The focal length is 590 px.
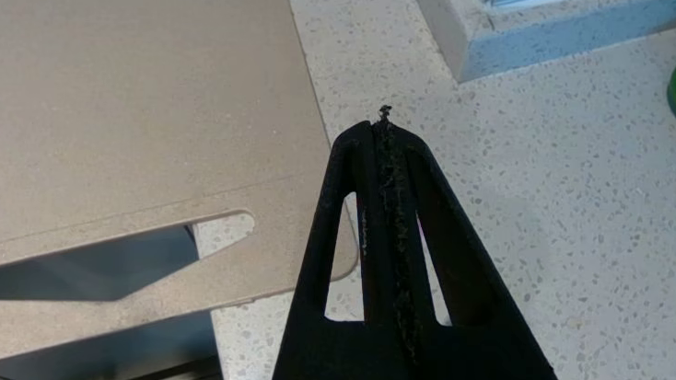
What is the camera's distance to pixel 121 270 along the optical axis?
32.1 centimetres

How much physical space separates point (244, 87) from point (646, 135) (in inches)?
9.58

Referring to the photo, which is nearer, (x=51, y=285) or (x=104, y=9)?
(x=51, y=285)

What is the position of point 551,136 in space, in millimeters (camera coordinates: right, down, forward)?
(126, -32, 356)

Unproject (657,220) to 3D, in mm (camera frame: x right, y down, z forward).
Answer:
(177, 17, 335)

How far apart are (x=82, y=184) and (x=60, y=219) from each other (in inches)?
0.91

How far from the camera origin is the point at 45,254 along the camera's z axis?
313 millimetres

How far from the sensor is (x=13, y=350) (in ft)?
0.945

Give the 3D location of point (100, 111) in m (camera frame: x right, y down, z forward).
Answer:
(-0.144, -0.048, 0.357)

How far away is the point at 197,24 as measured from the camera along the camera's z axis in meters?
0.387

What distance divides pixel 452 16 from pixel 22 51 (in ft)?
0.903

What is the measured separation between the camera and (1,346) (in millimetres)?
288

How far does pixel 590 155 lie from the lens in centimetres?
35.2

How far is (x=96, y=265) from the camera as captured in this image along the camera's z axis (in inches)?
12.63

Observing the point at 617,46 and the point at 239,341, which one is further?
the point at 617,46

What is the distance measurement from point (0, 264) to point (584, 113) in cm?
34.3

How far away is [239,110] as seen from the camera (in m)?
0.357

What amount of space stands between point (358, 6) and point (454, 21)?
0.080 metres

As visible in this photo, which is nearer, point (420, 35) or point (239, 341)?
point (239, 341)

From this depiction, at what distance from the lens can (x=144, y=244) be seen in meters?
0.320

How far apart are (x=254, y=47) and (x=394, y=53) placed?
9.0 centimetres
